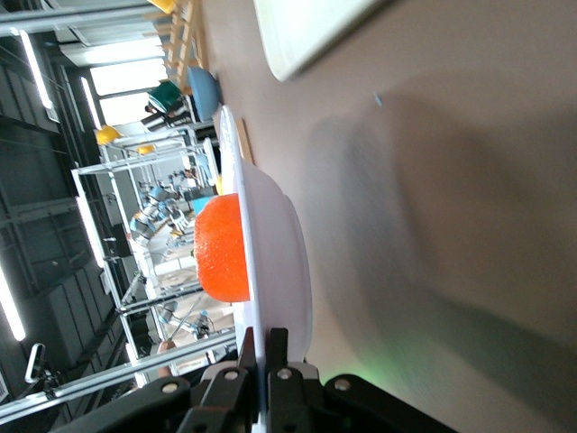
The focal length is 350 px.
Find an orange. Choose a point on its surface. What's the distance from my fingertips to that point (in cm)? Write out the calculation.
Where the fingertips would meet: pixel (267, 345), depth ≈ 16.4 cm
Orange: pixel (219, 247), depth ≈ 19.7 cm
Ahead = object depth - fingertip depth = 19.7 - 16.4 = 3.3 cm
Right of the fingertips ≈ -2.9 cm
Down from the fingertips ≈ -4.3 cm
Total distance = √(ahead² + right² + down²) = √(3.3² + (-2.9)² + (-4.3)²) = 6.1 cm
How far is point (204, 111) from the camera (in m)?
0.85
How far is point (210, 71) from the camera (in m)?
0.92
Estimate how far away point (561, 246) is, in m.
0.12
